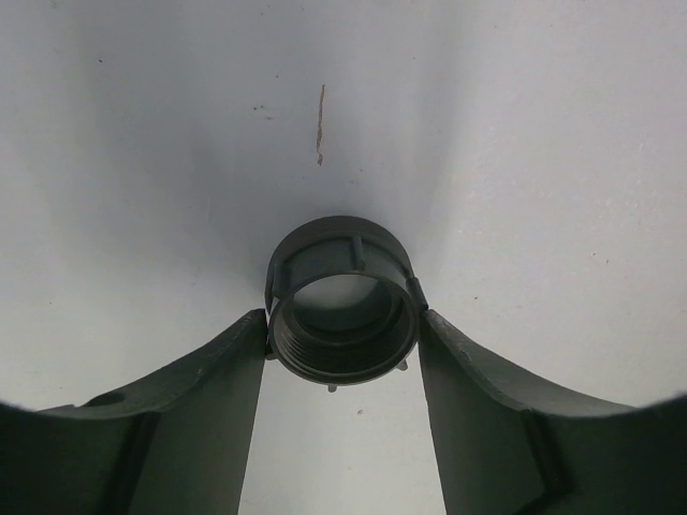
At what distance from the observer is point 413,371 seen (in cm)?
19.5

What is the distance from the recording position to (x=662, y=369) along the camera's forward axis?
20.7 cm

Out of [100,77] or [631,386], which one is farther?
[631,386]

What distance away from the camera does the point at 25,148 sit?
0.429 ft

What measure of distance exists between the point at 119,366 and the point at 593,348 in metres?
0.21

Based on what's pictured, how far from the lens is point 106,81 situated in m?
0.12

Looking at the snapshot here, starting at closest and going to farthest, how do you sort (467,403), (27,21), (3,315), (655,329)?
(467,403) < (27,21) < (3,315) < (655,329)

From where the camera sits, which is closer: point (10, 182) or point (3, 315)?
point (10, 182)

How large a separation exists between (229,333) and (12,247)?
96 millimetres

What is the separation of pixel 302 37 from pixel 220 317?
4.24 inches

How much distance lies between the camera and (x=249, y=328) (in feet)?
0.40

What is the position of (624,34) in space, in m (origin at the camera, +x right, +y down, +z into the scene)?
(0.085, -0.069, 0.127)

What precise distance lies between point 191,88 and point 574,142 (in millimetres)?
127

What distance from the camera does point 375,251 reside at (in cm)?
13.8

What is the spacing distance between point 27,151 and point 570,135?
17.8 centimetres

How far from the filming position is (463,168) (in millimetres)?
146

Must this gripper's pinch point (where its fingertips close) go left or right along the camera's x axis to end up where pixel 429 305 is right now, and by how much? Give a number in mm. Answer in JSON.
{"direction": "right", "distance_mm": 36}

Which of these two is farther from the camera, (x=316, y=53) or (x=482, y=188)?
(x=482, y=188)

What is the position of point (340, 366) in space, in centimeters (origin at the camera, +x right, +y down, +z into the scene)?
(-0.2, 3.9, 15.4)

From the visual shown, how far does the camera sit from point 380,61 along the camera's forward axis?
12.6cm

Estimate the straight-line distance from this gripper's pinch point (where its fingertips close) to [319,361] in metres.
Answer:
0.02

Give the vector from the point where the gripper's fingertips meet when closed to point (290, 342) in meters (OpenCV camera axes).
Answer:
(-0.018, 0.012, 0.000)

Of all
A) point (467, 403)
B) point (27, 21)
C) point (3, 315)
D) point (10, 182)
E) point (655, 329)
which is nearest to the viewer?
point (467, 403)

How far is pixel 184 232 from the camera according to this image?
15.0 centimetres

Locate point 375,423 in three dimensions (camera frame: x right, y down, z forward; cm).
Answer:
(1.4, 8.2, 21.2)

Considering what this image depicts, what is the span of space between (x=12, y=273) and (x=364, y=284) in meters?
0.13

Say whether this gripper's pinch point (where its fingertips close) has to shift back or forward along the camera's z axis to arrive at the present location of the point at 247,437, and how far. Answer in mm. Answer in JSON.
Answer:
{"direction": "back", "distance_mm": 32}
